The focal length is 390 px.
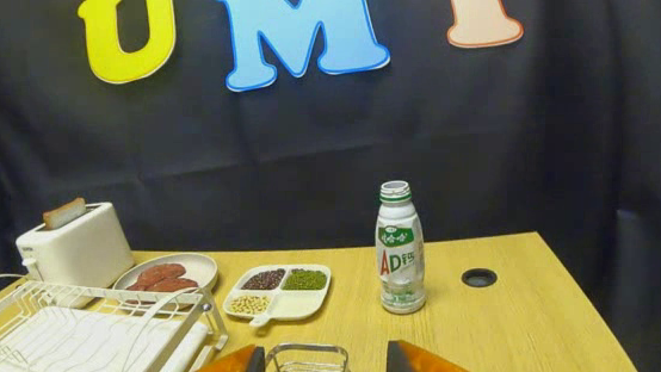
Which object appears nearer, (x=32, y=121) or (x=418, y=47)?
(x=418, y=47)

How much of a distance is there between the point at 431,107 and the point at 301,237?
42.7cm

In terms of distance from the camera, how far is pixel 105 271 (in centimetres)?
65.0

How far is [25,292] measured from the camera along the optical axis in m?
0.507

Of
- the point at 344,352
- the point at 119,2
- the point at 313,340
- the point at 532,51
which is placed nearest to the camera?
the point at 344,352

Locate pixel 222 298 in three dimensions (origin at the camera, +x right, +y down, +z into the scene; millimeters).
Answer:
(-176, 209, 595)

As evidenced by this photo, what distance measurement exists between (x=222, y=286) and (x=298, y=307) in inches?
6.88

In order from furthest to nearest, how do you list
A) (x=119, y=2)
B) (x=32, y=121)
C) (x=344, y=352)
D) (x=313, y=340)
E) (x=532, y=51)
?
1. (x=32, y=121)
2. (x=119, y=2)
3. (x=532, y=51)
4. (x=313, y=340)
5. (x=344, y=352)

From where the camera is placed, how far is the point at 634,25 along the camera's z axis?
0.544 meters

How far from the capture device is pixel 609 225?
2.357ft

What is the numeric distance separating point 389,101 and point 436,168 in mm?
184

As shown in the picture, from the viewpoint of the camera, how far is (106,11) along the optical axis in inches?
30.27

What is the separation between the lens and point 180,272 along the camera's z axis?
685 millimetres

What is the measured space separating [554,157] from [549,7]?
378mm

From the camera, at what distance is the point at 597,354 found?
324mm

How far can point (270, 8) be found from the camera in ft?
2.446

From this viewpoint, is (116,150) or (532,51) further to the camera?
(116,150)

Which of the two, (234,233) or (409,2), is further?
(234,233)

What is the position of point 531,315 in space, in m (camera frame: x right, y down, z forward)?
(0.266, 0.193, 0.441)

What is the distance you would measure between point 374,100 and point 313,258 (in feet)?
1.246

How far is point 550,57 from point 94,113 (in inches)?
41.74

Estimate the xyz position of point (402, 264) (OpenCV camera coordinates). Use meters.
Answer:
(0.091, 0.113, 0.480)

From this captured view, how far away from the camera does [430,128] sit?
2.533 feet
